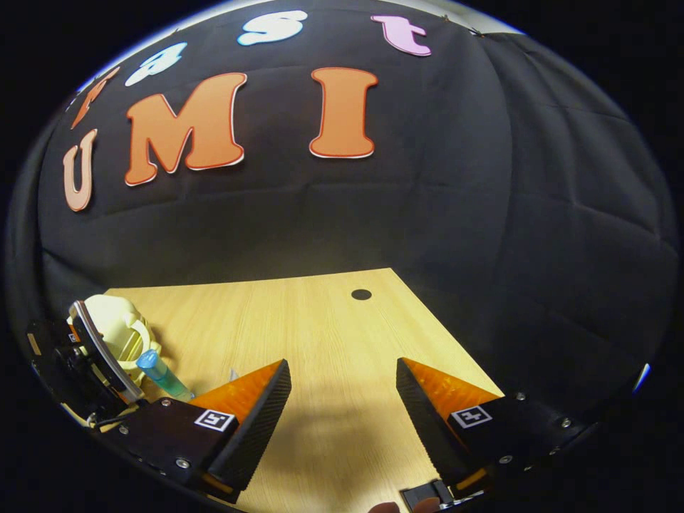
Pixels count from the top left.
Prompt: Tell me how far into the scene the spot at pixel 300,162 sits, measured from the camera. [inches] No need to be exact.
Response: About 20 in.

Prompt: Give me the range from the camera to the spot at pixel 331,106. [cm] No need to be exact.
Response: About 45 cm.

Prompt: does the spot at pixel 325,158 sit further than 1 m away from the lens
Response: No.

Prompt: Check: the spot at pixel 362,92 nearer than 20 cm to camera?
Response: No.

